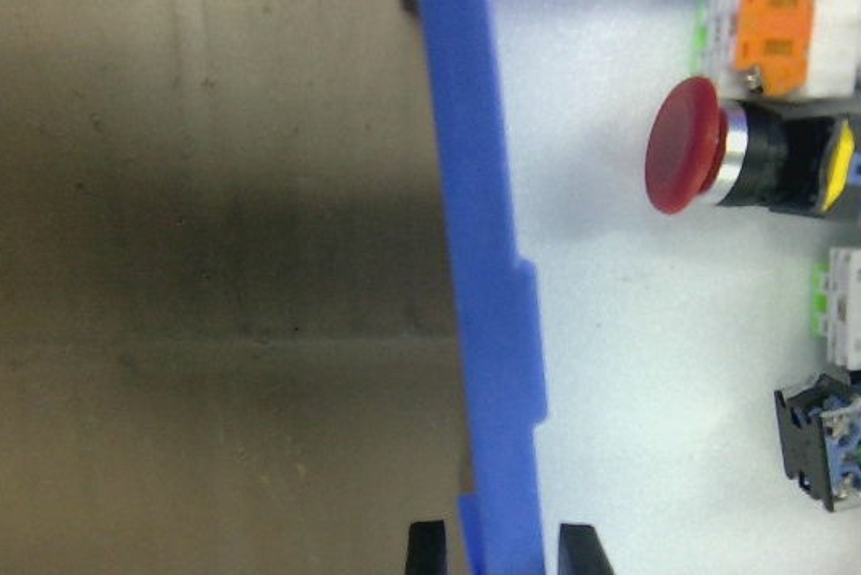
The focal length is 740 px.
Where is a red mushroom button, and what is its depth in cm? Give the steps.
Pixel: (683, 145)
Opposite edges: (672, 213), (699, 76)
Span in the image = sqrt((699 - 672)**2 + (213 - 76)**2) = 140 px
True span ~ 3.7 cm
Depth = focal length * true span / span in the image = 740 * 3.7 / 140 = 19.6 cm
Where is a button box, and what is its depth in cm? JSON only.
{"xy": [480, 348], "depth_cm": 14.3}
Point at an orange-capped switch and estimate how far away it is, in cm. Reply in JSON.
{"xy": [779, 24], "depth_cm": 19.4}
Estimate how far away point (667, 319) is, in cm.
24.1
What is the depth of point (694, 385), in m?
0.248
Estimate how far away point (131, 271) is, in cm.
25.7
